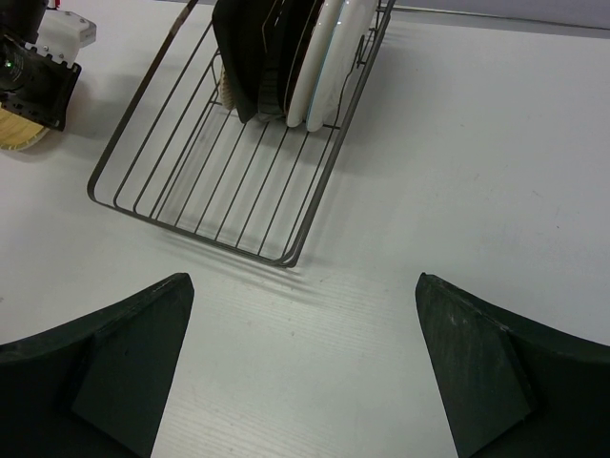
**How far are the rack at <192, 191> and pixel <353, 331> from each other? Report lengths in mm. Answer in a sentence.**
The distance from the rack at <192, 191> to pixel <353, 331> is 282 millimeters.

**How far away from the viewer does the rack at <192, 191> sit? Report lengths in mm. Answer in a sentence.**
The rack at <192, 191> has a depth from the camera of 513 millimeters.

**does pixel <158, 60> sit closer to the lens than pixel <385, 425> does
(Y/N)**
N

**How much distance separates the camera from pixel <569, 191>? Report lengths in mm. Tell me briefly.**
The photo places pixel <569, 191> at a depth of 419 millimeters.

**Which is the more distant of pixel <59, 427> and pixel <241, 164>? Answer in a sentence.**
Of pixel <59, 427> and pixel <241, 164>, the more distant from the viewpoint is pixel <241, 164>.

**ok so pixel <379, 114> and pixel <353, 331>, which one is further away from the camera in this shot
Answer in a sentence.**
Depth comparison of pixel <379, 114> and pixel <353, 331>: the farther is pixel <379, 114>.

